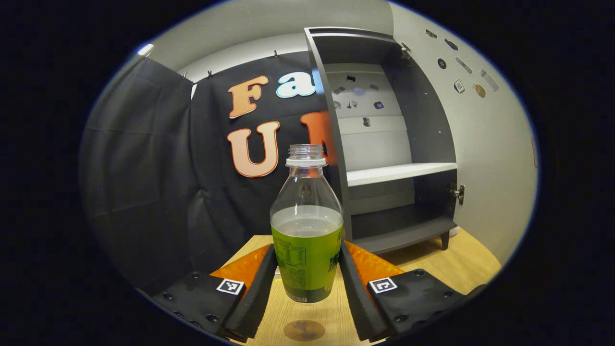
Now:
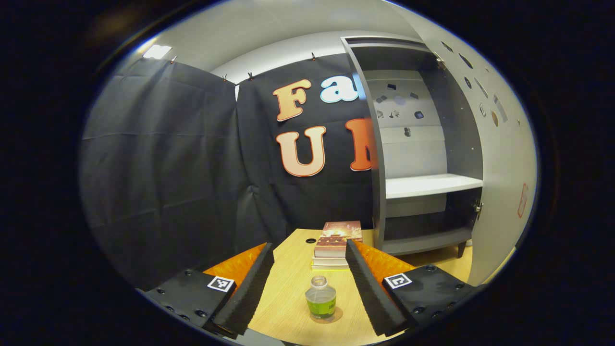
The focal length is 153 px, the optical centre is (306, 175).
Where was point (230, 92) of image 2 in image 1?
[187, 90]
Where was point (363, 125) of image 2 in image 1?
[320, 119]
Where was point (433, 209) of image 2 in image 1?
[401, 203]
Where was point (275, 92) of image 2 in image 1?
[230, 89]
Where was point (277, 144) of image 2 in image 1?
[228, 143]
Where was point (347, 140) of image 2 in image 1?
[301, 135]
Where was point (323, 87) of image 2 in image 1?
[280, 83]
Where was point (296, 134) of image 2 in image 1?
[248, 131]
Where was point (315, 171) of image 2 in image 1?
[268, 170]
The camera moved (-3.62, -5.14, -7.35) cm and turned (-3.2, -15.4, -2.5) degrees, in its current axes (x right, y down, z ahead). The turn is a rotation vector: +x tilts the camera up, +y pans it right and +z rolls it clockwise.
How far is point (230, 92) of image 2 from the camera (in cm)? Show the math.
In image 1: (187, 90)
Lens distortion: too large to triangulate
Depth by eye ≈ 94.2 cm
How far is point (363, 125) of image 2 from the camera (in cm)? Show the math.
In image 1: (320, 119)
Lens distortion: too large to triangulate
Depth by eye ≈ 70.4 cm
